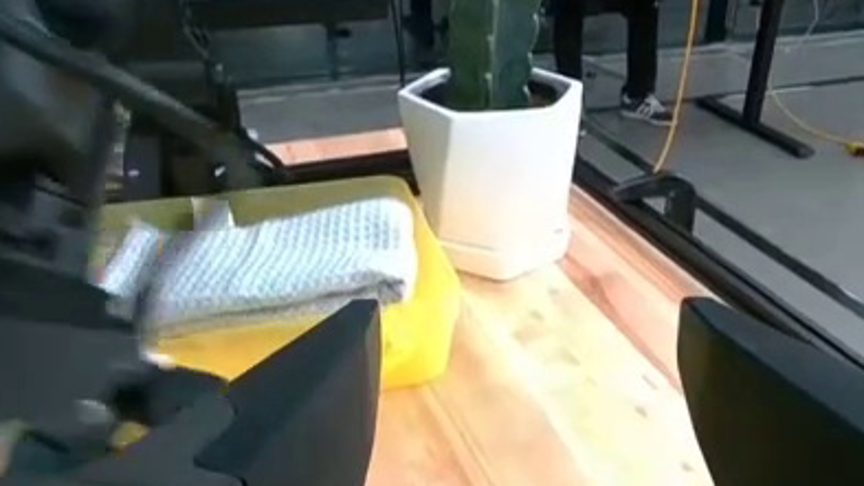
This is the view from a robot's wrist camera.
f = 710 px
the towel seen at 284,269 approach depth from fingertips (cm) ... 29.2
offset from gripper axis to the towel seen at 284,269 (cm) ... left by 12.2 and down by 13.0
